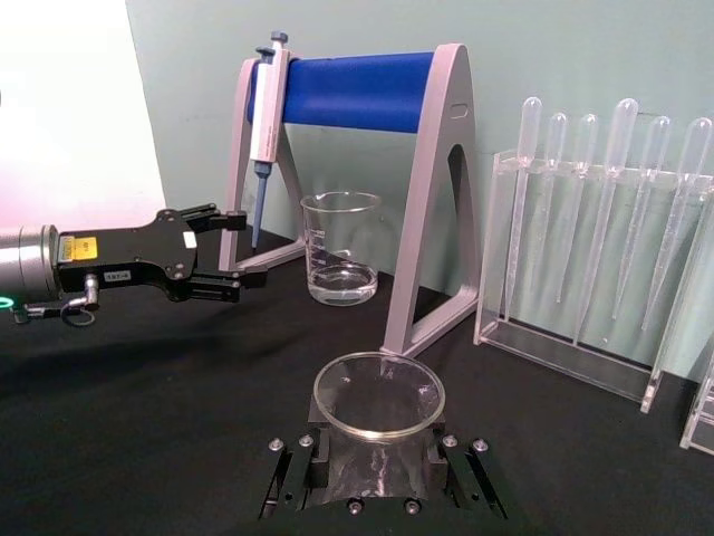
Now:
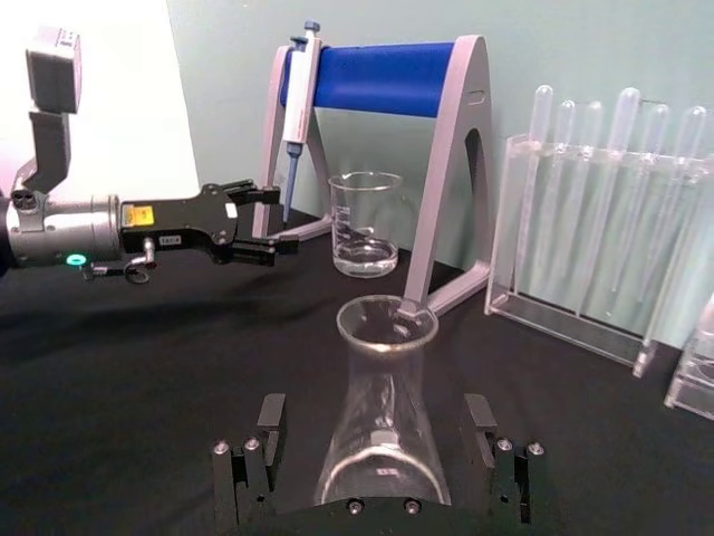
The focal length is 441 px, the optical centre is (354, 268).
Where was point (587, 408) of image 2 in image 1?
[595, 454]
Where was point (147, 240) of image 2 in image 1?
[89, 277]
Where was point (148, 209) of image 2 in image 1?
[91, 240]
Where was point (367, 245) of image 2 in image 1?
[344, 269]
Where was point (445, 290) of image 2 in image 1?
[431, 318]
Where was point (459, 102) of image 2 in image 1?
[440, 116]
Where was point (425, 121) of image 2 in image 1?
[405, 136]
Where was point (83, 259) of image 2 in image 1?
[10, 302]
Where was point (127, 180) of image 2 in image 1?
[89, 202]
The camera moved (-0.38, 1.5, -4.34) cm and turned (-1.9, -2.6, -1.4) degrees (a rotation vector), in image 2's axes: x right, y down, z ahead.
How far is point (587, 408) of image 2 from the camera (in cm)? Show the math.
Match in image 1: (595, 454)
Lens distortion: small
Corrected for the turn = (595, 454) rotated by (1.9, 2.6, 1.4) degrees = (614, 448)
Disparity in y = 448 - 408 = 40 px
Pixels from centre = 448 - 268 = 180 px
Depth = (focal length * move down - pixels from centre * move ahead) / disparity = (441 * 1.5 - 180 * (-4.34)) / 40 = (661.5 - (-781.2)) / 40 = 1442.7 / 40 = 36.1 cm
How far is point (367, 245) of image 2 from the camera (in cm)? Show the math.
Match in image 1: (344, 269)
Lens distortion: small
Corrected for the turn = (344, 269) rotated by (1.9, 2.6, 1.4) degrees = (364, 254)
Disparity in y = 254 - 245 = 9 px, too small to triangulate
Estimated depth ≈ 55.4 cm
